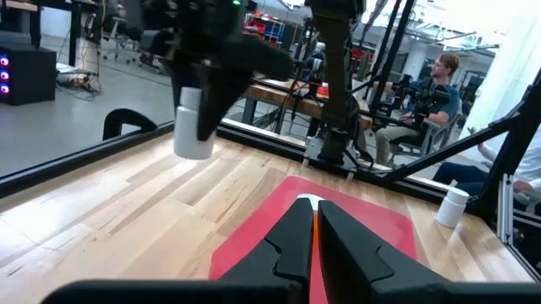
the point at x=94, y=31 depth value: 395 cm
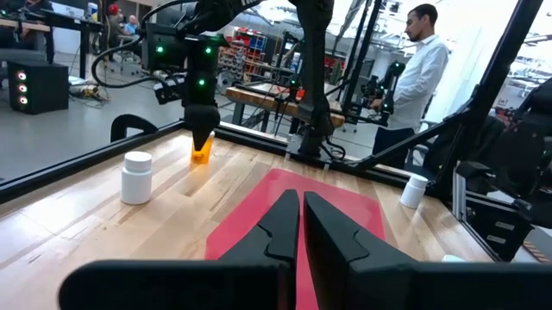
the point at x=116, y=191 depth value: 43 cm
